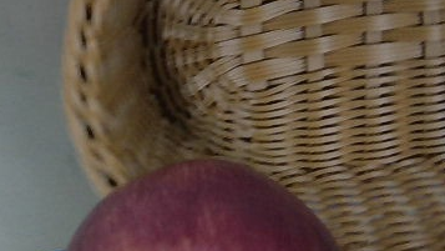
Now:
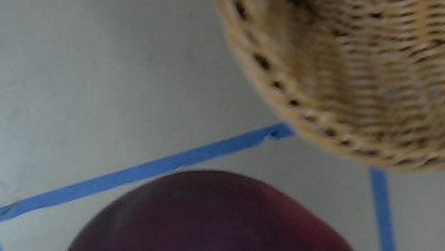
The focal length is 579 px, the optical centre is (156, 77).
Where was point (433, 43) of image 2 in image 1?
[302, 170]
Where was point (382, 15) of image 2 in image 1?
[252, 140]
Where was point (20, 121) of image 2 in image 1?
out of view
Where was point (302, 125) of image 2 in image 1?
hidden
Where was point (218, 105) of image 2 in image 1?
hidden
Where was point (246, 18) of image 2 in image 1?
[94, 135]
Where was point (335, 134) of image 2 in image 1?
out of view
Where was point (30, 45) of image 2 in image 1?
out of view
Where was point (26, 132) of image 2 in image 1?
out of view
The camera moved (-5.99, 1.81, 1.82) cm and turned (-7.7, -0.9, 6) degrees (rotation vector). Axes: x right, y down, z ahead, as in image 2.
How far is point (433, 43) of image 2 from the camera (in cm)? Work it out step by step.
Same point in image 1: (302, 170)
Lens distortion: small
Corrected for the turn = (302, 170) rotated by (7.7, 0.9, -6) degrees = (315, 76)
Disparity in x = 315 - 433 = -118 px
Pixels from centre = 315 - 156 = 159 px
Depth = (focal length * move right - pixels from centre * move ahead) / disparity = (579 * (-5.99) - 159 * 1.82) / (-118) = (-3468.21 - 289.38) / (-118) = -3757.59 / (-118) = 31.8 cm
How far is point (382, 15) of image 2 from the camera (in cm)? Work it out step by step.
Same point in image 1: (252, 140)
Lens distortion: small
Corrected for the turn = (252, 140) rotated by (7.7, 0.9, -6) degrees = (263, 51)
Disparity in x = 263 - 382 = -119 px
Pixels from centre = 263 - 156 = 107 px
Depth = (focal length * move right - pixels from centre * move ahead) / disparity = (579 * (-5.99) - 107 * 1.82) / (-119) = (-3468.21 - 194.74) / (-119) = -3662.95 / (-119) = 30.8 cm
